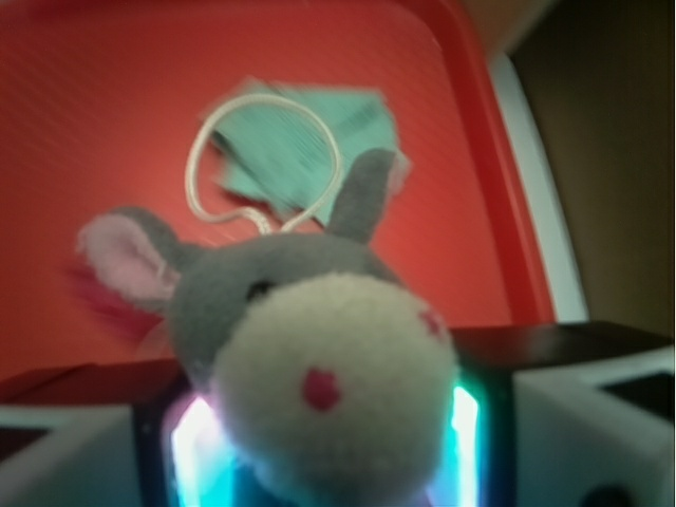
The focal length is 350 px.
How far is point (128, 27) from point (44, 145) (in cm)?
8.1

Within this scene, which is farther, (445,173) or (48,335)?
(445,173)

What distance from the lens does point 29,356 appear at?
15.3 cm

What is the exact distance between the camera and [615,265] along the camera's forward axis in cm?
19.2

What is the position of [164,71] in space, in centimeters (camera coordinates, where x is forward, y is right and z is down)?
(18.2, -8.5, -10.2)

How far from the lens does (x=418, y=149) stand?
200mm

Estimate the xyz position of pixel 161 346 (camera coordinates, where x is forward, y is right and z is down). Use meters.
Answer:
(0.163, -0.076, 0.042)

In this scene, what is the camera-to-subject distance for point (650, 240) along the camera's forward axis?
0.172 m

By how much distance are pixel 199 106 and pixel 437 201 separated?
141mm

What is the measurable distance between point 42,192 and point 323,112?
0.149m

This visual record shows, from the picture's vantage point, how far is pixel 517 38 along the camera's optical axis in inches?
7.26

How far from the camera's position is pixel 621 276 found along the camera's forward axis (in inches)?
7.45

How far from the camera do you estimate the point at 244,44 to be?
0.631 feet

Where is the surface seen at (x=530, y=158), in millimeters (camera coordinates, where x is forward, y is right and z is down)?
(217, 135, -64)

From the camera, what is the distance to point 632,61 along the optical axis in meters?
0.158

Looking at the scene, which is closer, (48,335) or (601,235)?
(48,335)

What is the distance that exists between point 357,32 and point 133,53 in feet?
0.427

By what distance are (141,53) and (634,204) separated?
28.4 centimetres

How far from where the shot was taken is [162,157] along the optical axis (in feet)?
0.575

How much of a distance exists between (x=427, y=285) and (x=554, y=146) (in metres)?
0.128
